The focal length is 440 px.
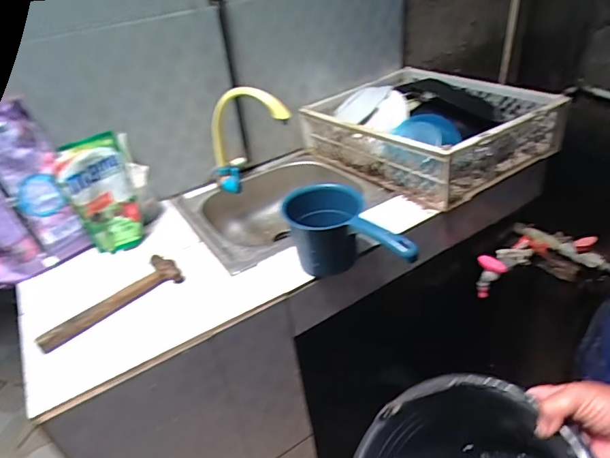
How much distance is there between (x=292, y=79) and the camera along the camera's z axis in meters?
1.020

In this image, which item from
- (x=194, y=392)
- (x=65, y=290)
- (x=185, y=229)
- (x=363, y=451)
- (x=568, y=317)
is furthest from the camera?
(x=568, y=317)

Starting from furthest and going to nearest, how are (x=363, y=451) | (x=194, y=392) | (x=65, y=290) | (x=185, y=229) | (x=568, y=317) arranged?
(x=568, y=317) → (x=185, y=229) → (x=65, y=290) → (x=194, y=392) → (x=363, y=451)

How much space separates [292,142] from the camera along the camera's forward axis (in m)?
1.190

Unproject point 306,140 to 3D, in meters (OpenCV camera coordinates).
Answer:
(0.004, -0.232, 1.164)

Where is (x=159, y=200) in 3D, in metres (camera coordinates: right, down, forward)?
(-0.356, -0.071, 1.082)

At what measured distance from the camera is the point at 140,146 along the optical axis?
100.2 centimetres

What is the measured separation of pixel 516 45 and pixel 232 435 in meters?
1.483

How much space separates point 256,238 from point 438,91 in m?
0.547

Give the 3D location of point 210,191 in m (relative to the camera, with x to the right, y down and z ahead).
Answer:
(-0.236, -0.094, 1.099)

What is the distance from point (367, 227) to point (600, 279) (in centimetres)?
60.2

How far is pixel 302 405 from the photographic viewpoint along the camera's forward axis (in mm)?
890

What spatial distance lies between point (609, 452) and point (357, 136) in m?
0.743

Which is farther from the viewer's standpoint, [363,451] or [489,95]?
[489,95]

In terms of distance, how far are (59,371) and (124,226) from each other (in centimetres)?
32.4

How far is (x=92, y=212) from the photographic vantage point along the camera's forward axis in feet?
2.807

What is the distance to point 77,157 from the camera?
2.701ft

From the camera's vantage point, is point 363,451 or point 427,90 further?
point 427,90

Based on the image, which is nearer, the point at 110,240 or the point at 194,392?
the point at 194,392

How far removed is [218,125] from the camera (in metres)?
0.982

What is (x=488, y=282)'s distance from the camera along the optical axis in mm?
964

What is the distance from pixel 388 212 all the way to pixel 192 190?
48.9 centimetres

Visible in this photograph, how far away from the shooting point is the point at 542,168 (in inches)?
39.64
